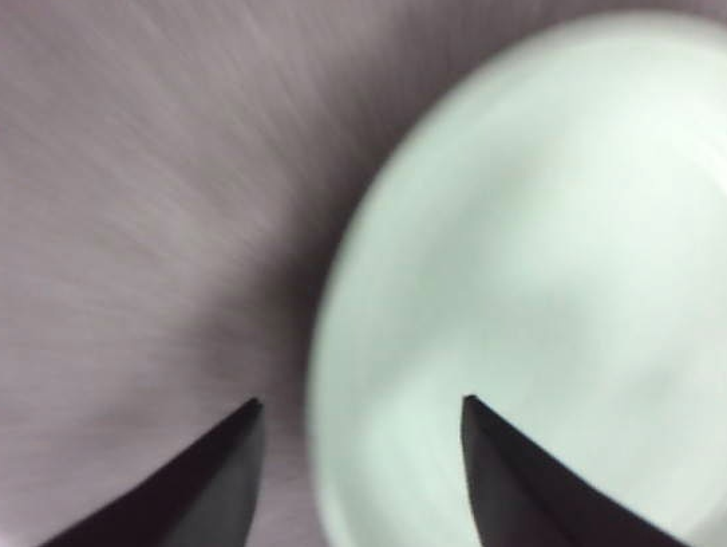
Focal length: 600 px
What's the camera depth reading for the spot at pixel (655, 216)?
19.0cm
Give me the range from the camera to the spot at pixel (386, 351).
16.7cm
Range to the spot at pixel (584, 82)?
16.5cm
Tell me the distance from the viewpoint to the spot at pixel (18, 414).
14.9cm
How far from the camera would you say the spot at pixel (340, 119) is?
16.2cm
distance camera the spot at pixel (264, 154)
15.7cm
